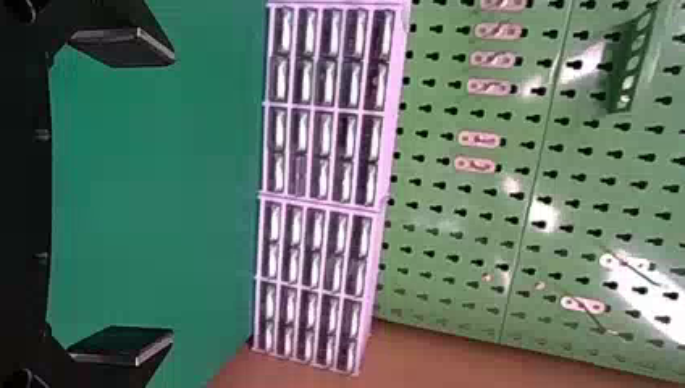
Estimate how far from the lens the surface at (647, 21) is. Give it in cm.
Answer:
56.5 cm
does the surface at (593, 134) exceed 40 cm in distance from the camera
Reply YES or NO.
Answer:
YES
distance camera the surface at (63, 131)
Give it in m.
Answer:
0.289 m
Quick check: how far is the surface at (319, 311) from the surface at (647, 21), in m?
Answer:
0.745 m
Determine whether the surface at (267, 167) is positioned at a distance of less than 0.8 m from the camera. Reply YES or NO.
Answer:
YES
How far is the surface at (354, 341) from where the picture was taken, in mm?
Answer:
656 mm
